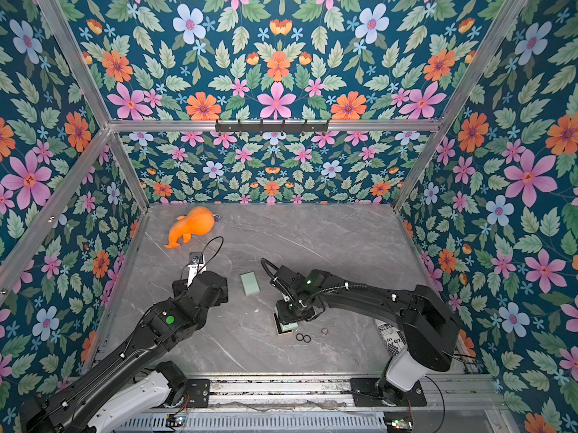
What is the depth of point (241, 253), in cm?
106.4
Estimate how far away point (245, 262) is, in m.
1.038
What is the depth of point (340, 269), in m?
1.014
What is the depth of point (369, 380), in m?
0.766
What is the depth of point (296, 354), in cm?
82.6
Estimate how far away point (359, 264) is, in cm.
102.2
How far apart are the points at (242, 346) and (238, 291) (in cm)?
18.6
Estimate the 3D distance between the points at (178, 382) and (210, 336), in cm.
21.8
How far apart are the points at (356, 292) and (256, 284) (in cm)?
45.9
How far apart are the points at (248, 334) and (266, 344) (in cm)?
6.4
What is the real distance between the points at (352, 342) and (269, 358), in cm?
27.1
